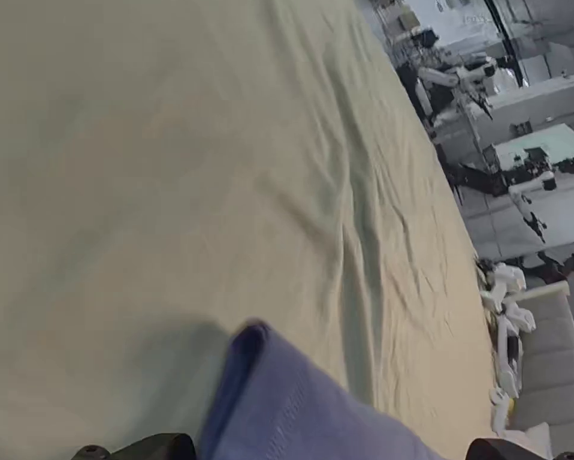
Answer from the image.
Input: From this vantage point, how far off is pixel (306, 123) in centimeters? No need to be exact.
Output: 25 centimeters
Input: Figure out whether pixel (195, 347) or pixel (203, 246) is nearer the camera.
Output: pixel (195, 347)
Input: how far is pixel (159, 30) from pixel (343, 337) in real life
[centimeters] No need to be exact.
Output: 20 centimeters
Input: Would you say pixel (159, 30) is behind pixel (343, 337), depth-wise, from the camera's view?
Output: no
